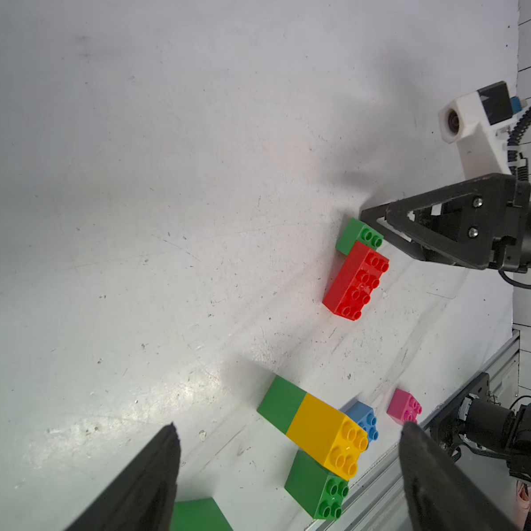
(1) How far am I from the yellow lego brick at (326, 434), measured at the fingertips? Reply in plain English.
Solution: Distance from the fingertips to the yellow lego brick at (326, 434): 114 millimetres.
(2) how much left or right till im lined up with the small green studded cube at (314, 485)
Use a full sentence.
Solution: The lateral offset of the small green studded cube at (314, 485) from the gripper fingertips is 30 millimetres to the right.
(3) How far past the fingertips, in the pointing direction, is the small green studded cube at (314, 485)? Use a full sentence.
Solution: Moving straight along its axis, the tool tip reaches the level of the small green studded cube at (314, 485) after 80 millimetres.
(4) vertical distance from gripper axis to the small green studded cube at (314, 485) (end-effector frame)? Use a full sentence.
Solution: The up/down offset of the small green studded cube at (314, 485) from the tool axis, in the gripper's frame, is 172 millimetres down.
